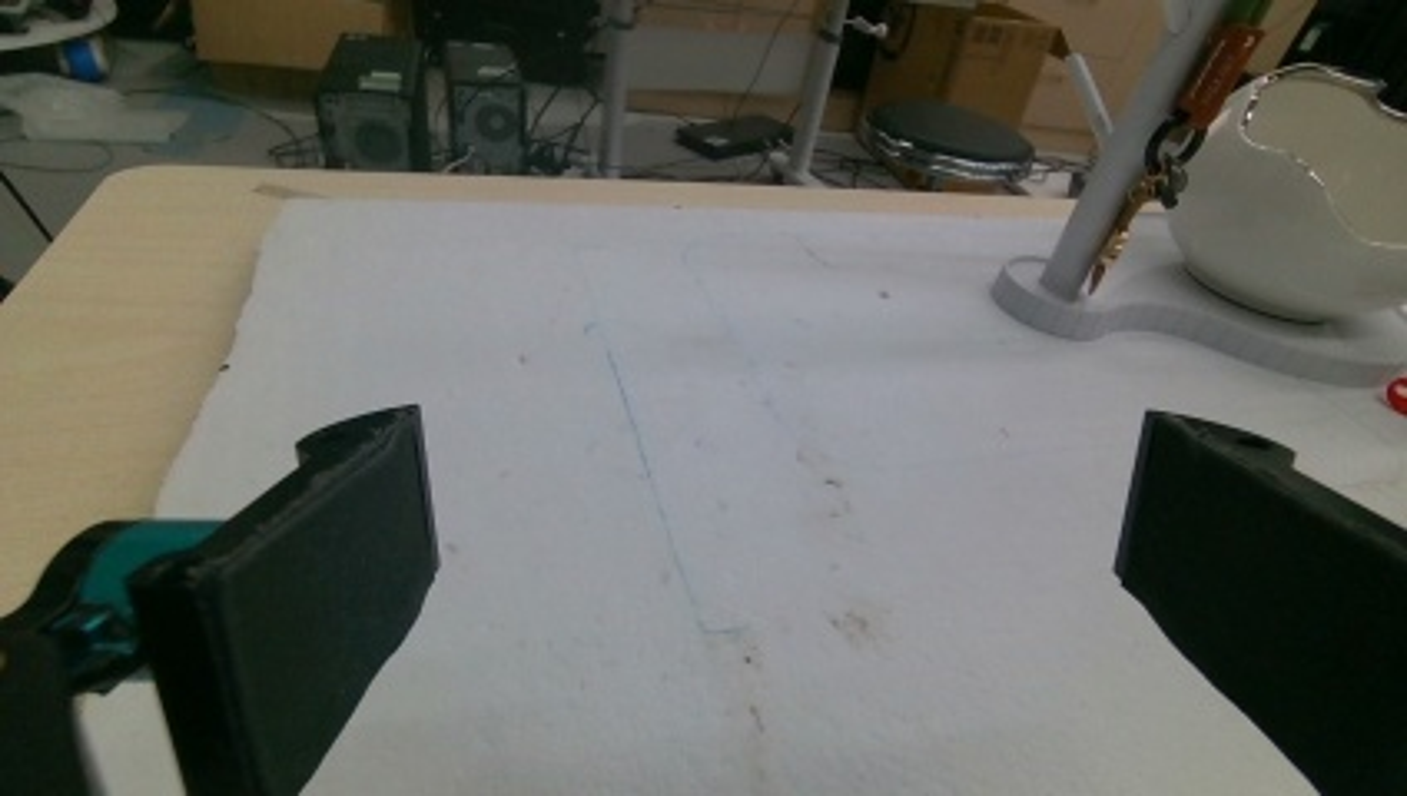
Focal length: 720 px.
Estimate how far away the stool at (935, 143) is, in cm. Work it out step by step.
Actual size ≈ 29.8 cm
Edge pixels: (865, 120), (1026, 174)
Size in pixels = sqrt((1026 - 865)^2 + (174 - 120)^2) = 170 px
Distance = focal length * actual size / size in pixels = 720 * 29.8 / 170 = 126.2 cm
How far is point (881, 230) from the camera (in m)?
0.419
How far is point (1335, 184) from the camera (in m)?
0.392
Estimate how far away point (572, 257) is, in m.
0.338
